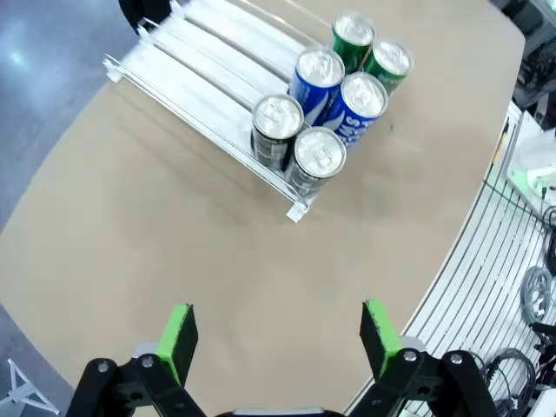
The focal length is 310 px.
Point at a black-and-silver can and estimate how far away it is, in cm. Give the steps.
Position in the image: (276, 115)
Endpoints: (253, 119), (292, 138)
Size in the image = √((292 − 253)² + (138 − 119)²) = 43 px
True size ≈ 4.4 cm
Distance from the camera = focal length × true size ÷ size in the image = 310 × 4.4 ÷ 43 = 31.7 cm
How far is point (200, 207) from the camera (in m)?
0.41
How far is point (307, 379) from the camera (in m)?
0.39
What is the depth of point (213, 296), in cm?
39.9
